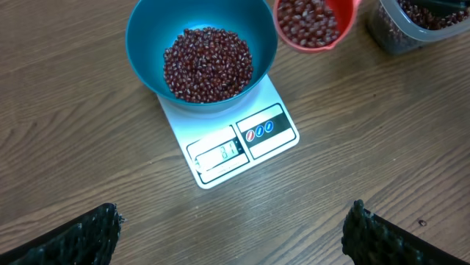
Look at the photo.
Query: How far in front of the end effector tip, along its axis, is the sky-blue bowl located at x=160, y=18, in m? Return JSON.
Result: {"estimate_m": 0.261}
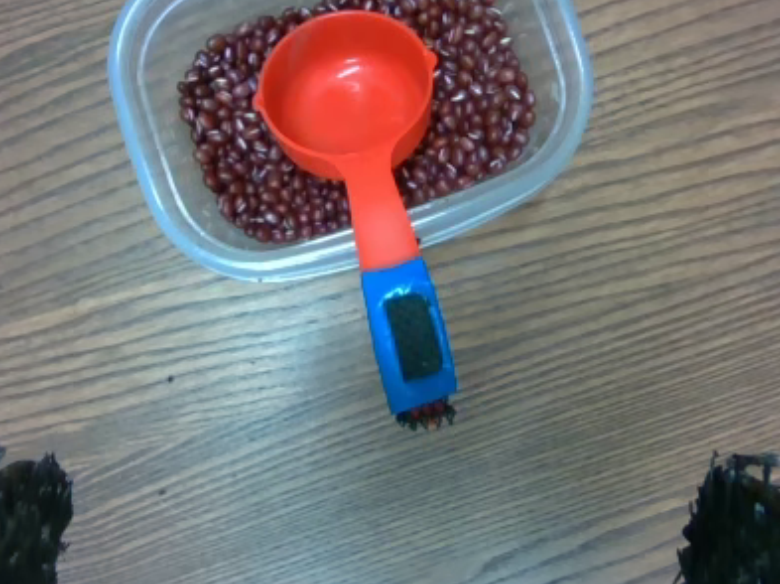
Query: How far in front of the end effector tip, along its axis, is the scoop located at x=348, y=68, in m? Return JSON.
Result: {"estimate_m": 0.195}
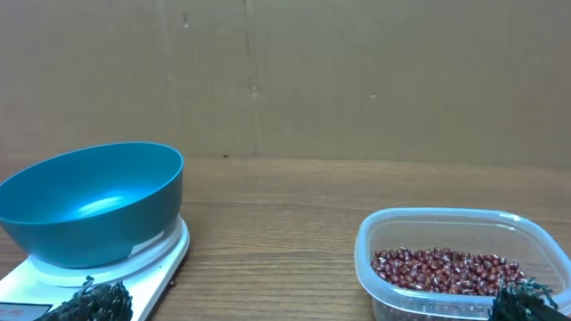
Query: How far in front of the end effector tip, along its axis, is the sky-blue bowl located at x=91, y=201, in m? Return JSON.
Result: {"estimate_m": 0.294}
